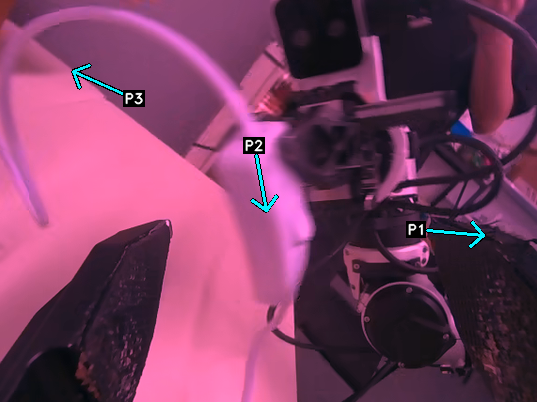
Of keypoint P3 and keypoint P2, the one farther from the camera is keypoint P3.
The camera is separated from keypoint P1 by seventy-eight millimetres.
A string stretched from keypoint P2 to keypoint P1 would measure fifty-one millimetres.
